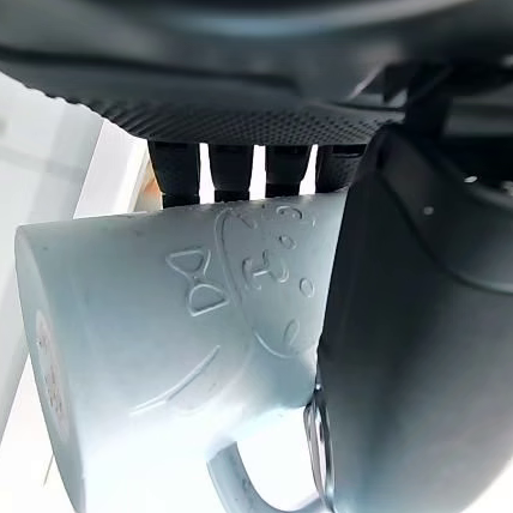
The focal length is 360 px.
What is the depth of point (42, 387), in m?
0.094
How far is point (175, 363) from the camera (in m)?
0.078
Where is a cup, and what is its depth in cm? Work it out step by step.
Pixel: (174, 320)
Edge pixels: (178, 209), (207, 458)
Span in pixels = √((207 - 178)² + (458 - 209)²) = 251 px
True span ≈ 6.2 cm
Distance from the camera = focal length × true span / span in pixels = 360 × 6.2 / 251 = 8.9 cm
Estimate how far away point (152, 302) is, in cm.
8.1
